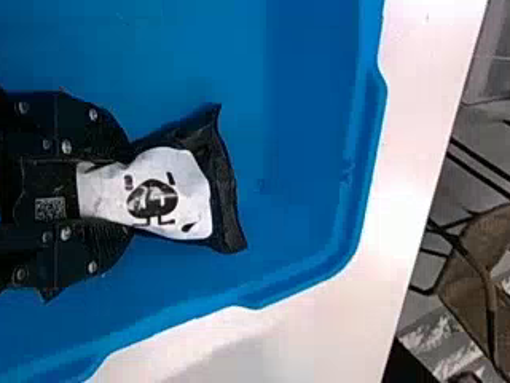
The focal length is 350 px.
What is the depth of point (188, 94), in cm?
19.9
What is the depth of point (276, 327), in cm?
34.8
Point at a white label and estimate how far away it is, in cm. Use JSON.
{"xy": [180, 192], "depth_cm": 18.0}
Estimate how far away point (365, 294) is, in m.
0.402
